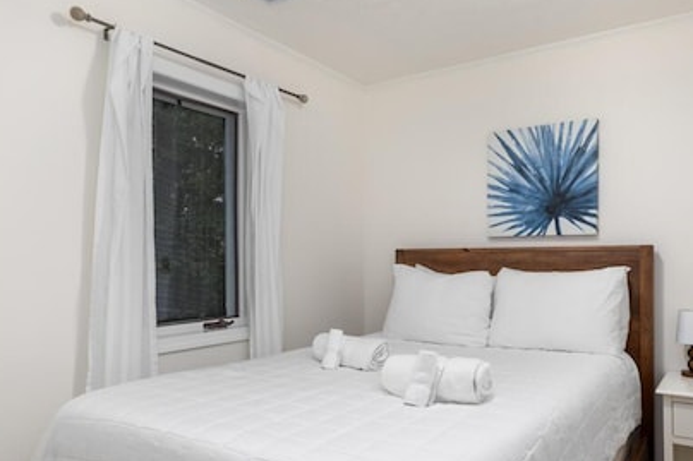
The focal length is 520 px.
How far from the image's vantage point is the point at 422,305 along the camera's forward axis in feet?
9.03

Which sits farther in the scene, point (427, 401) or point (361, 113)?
point (361, 113)

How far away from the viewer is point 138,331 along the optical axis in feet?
7.19

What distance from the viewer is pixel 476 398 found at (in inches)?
56.4

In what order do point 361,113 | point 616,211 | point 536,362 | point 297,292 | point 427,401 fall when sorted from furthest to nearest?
point 361,113
point 297,292
point 616,211
point 536,362
point 427,401

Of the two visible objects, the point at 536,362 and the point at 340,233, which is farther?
the point at 340,233

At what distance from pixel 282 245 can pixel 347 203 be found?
2.20 feet

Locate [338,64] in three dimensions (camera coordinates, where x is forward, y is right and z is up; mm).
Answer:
(3343, -27, 1016)

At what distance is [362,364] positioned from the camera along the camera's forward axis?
6.56ft

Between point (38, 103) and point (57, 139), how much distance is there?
0.44 ft

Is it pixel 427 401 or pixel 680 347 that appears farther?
pixel 680 347

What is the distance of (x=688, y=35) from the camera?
2.44 metres

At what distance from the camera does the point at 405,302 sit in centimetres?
285

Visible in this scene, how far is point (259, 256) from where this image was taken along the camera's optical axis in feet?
8.92

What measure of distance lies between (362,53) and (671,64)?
167 centimetres

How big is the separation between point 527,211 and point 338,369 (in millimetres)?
1490

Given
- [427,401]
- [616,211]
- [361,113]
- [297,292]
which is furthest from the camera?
[361,113]

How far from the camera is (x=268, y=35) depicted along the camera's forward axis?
2.98 metres

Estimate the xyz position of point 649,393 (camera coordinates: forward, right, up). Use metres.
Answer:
(2.31, 1.47, -0.79)

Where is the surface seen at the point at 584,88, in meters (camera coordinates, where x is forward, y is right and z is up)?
(2.74, 1.29, 0.77)

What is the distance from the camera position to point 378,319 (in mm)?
3555

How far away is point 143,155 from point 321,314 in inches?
55.9

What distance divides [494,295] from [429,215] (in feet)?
2.70
